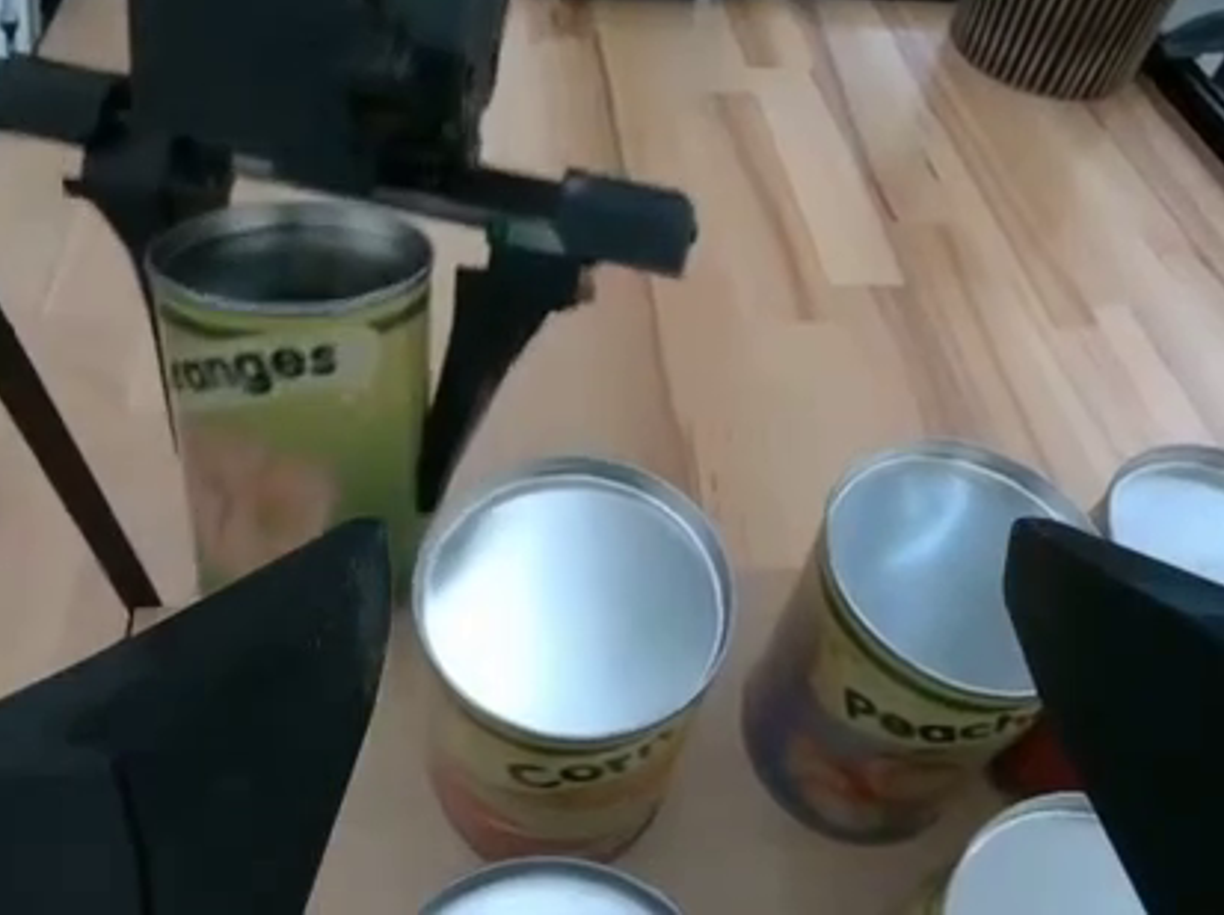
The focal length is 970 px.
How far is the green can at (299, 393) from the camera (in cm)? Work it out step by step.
True span ≈ 6.3 cm
Edges: (169, 396), (427, 392)
Apparent span = √((427 - 169)² + (396 - 392)²) = 258 px
Depth = focal length × true span / apparent span = 970 × 6.3 / 258 = 23.7 cm
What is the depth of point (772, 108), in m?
0.59
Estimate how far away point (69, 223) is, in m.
0.46
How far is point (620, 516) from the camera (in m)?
0.22
